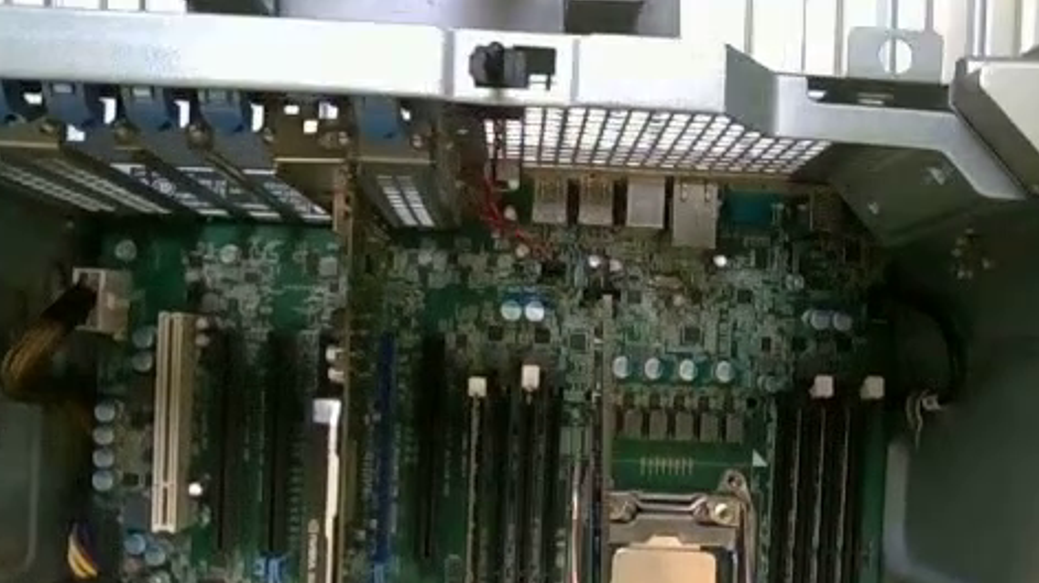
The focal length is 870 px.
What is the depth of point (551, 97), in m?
0.20
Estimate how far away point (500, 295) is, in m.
0.35
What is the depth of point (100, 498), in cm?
34.7
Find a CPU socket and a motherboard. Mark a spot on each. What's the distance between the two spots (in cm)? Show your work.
CPU socket: at (681, 566), depth ≈ 34.8 cm
Motherboard: at (403, 460), depth ≈ 35.2 cm
Difference across the image ≈ 12.0 cm
Depth difference = 35.2 − 34.8 = 0.4 cm
Total distance = √(difference across the image² + depth difference²) = √(12.0² + 0.4²) = 12.0 cm
